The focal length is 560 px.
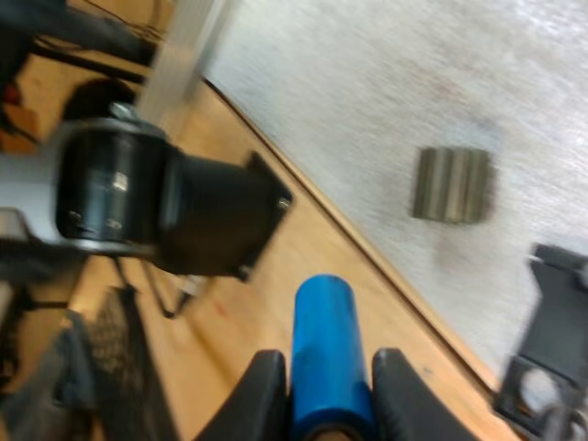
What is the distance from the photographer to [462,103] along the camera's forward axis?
34.0cm

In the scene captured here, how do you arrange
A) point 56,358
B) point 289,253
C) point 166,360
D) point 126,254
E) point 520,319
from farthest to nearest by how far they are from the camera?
point 56,358 > point 166,360 > point 289,253 > point 126,254 > point 520,319

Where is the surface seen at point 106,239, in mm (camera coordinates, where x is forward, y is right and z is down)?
(365, -126, 7)

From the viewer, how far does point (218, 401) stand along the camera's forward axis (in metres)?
0.491

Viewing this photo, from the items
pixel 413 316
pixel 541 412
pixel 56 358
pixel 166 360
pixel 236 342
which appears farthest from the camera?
pixel 56 358

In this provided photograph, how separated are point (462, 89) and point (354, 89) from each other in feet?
0.301

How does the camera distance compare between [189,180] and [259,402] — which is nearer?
[259,402]

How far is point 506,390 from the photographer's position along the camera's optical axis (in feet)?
0.934

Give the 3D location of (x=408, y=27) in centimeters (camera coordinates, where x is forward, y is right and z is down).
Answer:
(37.8, 7.2, -13.6)

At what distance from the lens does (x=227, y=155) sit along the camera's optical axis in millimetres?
523

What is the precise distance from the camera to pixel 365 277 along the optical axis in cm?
38.2

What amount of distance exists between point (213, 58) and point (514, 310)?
38.9cm

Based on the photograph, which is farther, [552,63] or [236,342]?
[236,342]

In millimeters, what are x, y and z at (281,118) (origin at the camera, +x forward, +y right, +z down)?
(468, -16, -92)

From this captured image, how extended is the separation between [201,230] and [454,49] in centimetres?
21.3

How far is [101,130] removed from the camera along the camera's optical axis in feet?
1.200

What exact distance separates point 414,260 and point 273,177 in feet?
0.521

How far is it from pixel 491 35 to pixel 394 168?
0.321ft

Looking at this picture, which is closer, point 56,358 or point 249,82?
point 249,82

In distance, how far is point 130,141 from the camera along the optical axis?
36.8cm

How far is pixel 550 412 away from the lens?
270 millimetres

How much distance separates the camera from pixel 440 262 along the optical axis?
0.339 metres
